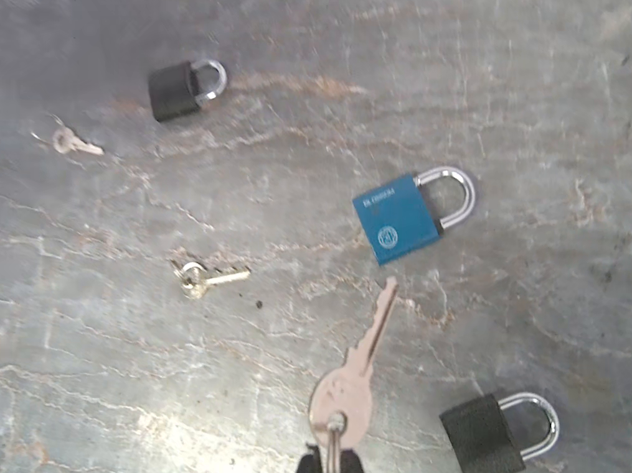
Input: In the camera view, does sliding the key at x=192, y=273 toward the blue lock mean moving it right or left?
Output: right
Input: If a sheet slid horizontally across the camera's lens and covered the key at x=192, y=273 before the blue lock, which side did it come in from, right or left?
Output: left
